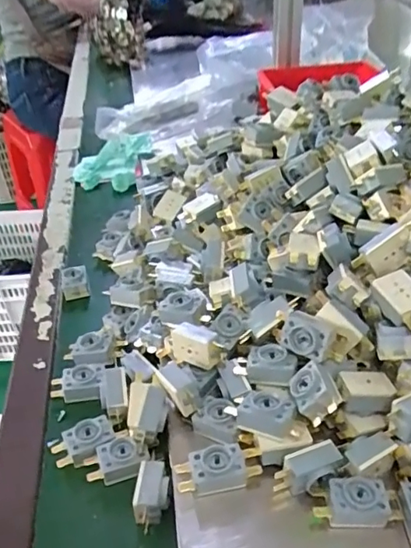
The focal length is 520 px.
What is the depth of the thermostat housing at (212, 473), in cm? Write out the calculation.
Endpoints: (177, 485), (262, 468)
Real size ~ 6.1 cm
Size in pixels = sqrt((262 - 177)**2 + (485 - 468)**2) = 87 px
Distance = focal length * real size / size in pixels = 520 * 6.1 / 87 = 36.5 cm
